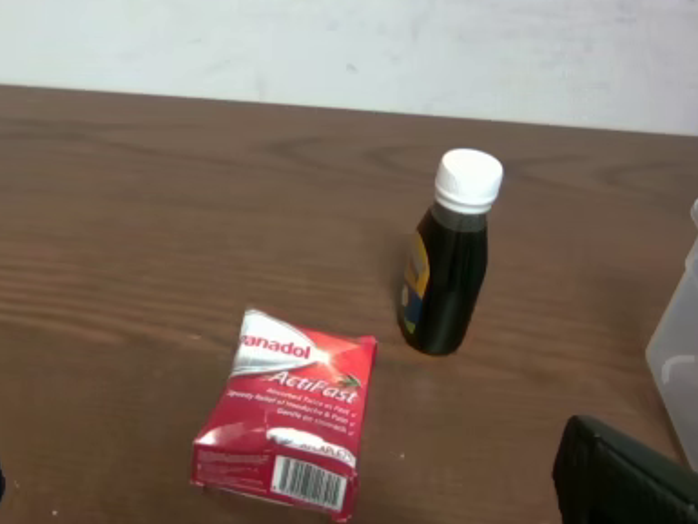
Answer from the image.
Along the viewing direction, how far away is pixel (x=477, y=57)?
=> 55.9 cm
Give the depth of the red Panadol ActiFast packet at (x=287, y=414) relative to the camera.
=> 25.0 cm
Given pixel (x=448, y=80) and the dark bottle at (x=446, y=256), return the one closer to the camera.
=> the dark bottle at (x=446, y=256)
